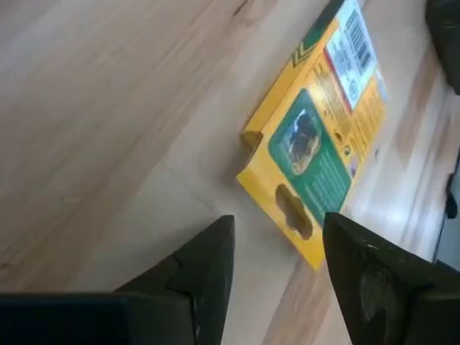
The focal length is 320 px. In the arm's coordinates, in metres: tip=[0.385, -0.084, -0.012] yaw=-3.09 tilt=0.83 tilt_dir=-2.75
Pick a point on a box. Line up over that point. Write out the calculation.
Box: pixel (307, 189)
Where the gripper would land: (253, 220)
Gap right in the image ≈ 0.021 m
Gap up in the image ≈ 0.010 m
Image right, in the arm's axes = (cos(yaw), sin(yaw)) = (cos(-3.09), sin(-3.09)) = (-0.999, -0.052)
Image up, in the arm's axes = (-sin(yaw), cos(yaw)) = (0.052, -0.999)
Move = gap right · image right + gap up · image up = 0.021 · (-0.999, -0.052) + 0.010 · (0.052, -0.999) = (-0.020, -0.011) m
Goal = tip + move = (0.385, -0.084) + (-0.020, -0.011) = (0.365, -0.095) m
Length of the move = √((-0.020)² + (-0.011)²) = 0.023 m
Lined up before the move (within 0.02 m)? 0.023 ≥ 0.02, so no
